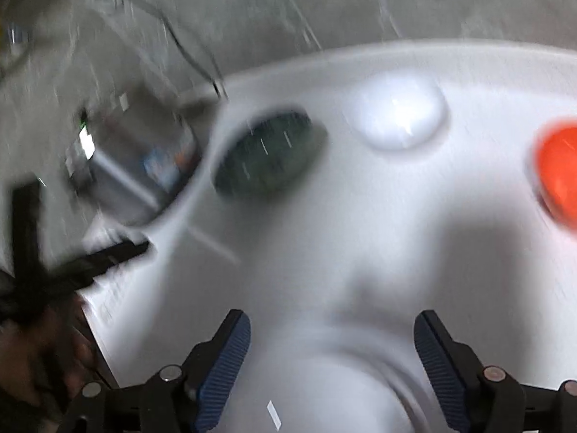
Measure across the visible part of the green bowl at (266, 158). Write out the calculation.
True size ≈ 14.0 cm
Opposite edges: (226, 197), (310, 118)
Apparent size = √((310 - 226)² + (197 - 118)²) = 115 px
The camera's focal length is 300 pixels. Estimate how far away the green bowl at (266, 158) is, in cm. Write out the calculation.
Depth = focal length × true size / apparent size = 300 × 14.0 / 115 = 36.5 cm
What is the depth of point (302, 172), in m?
0.366
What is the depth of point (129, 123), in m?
0.361
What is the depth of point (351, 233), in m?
0.288
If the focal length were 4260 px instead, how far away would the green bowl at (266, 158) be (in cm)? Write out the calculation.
Depth = focal length × true size / apparent size = 4260 × 14.0 / 115 = 518.6 cm
